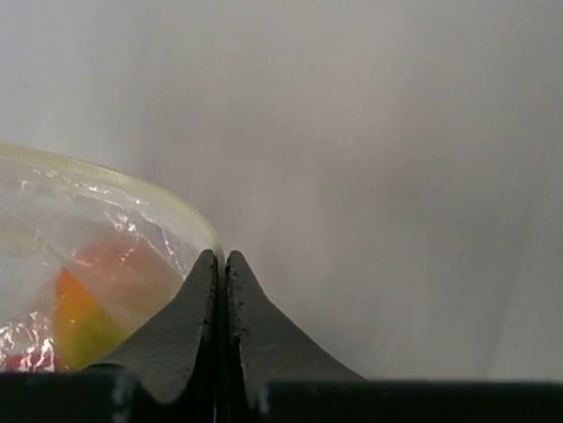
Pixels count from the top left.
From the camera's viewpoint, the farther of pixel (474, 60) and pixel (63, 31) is pixel (63, 31).
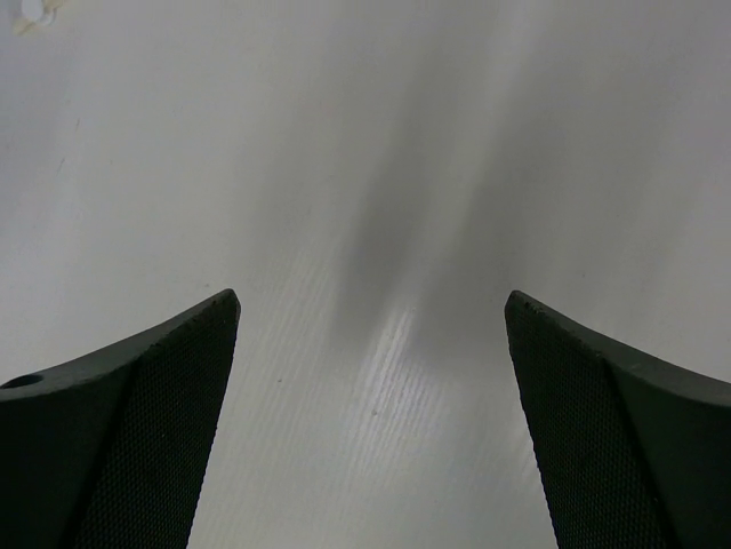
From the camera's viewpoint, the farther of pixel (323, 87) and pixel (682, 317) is pixel (323, 87).
